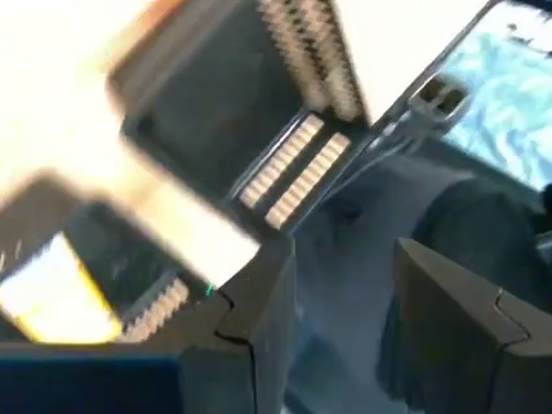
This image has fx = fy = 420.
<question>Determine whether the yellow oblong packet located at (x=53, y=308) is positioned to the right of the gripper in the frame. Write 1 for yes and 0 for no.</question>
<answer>0</answer>
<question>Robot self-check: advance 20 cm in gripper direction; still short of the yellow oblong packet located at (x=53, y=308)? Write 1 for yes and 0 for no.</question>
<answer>0</answer>
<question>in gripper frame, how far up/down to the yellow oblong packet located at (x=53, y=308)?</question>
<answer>down: 8.3 cm</answer>
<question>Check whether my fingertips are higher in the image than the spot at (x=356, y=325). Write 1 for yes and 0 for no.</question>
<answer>1</answer>
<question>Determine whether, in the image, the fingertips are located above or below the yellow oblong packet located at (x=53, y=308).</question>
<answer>above</answer>
